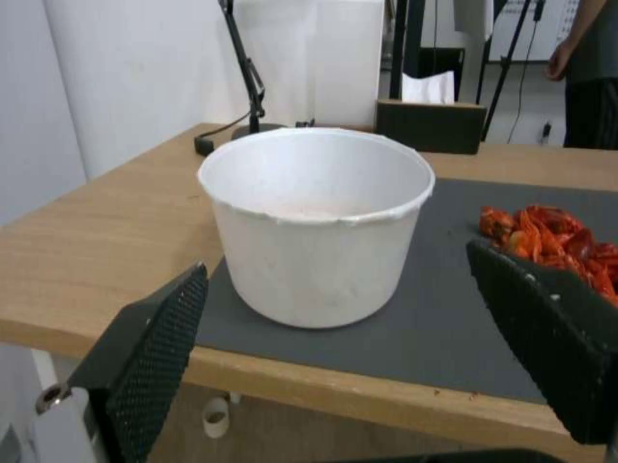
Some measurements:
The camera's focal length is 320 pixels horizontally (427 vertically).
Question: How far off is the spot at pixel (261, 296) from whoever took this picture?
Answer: About 281 millimeters

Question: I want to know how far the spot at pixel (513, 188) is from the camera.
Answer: About 575 millimeters

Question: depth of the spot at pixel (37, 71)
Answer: About 835 millimeters

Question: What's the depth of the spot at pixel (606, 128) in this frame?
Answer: About 1242 millimeters

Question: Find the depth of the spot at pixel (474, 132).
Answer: About 702 millimeters

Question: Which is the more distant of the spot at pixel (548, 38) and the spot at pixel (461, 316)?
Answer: The spot at pixel (548, 38)

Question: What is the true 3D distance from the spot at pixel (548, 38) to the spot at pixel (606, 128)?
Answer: About 1267 millimeters

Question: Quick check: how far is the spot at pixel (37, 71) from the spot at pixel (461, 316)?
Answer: About 1096 millimeters

